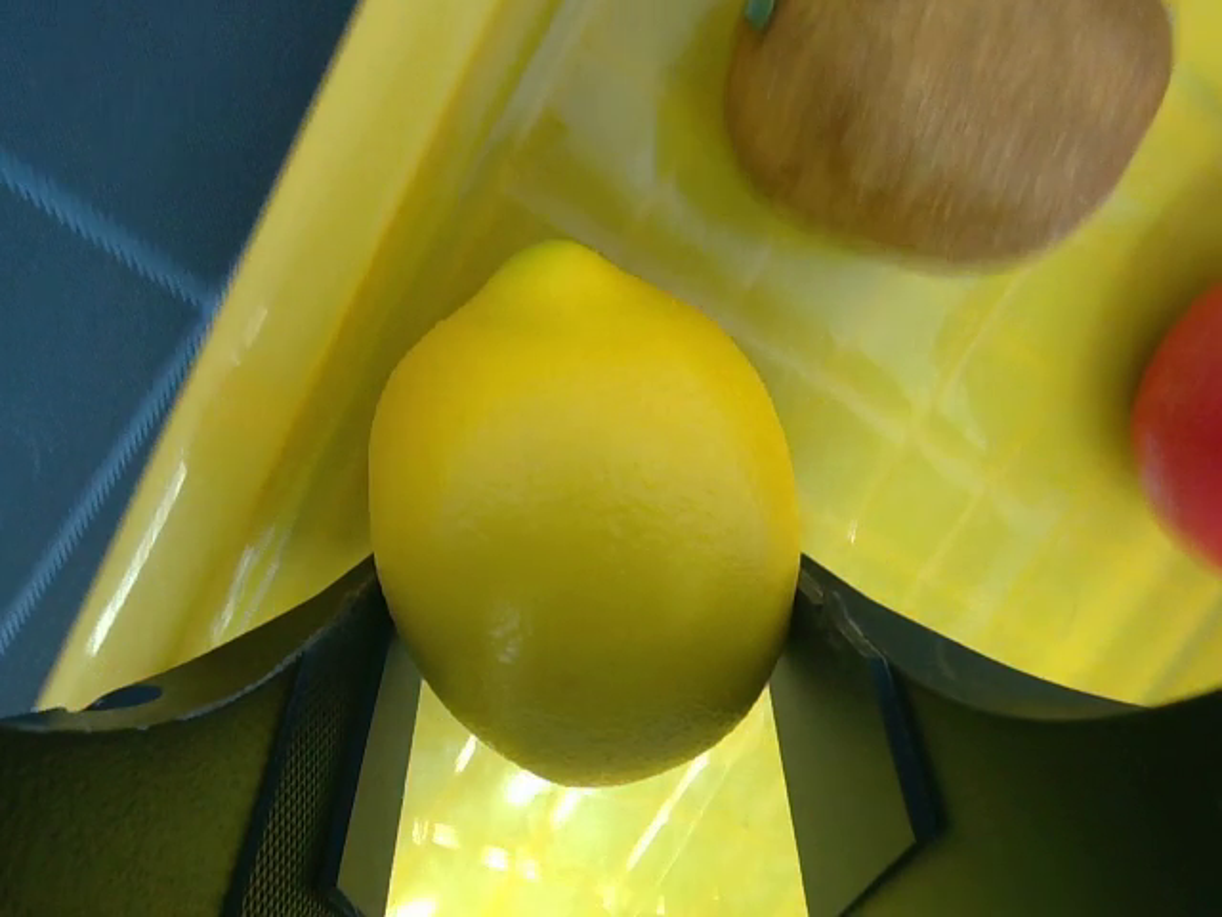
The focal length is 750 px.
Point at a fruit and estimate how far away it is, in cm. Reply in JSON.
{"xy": [583, 505], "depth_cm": 9.5}
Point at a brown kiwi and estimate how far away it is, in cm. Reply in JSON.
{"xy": [930, 128], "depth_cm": 10.5}
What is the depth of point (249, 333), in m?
0.14
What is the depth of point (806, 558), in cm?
12.6
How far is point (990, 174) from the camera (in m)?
0.11
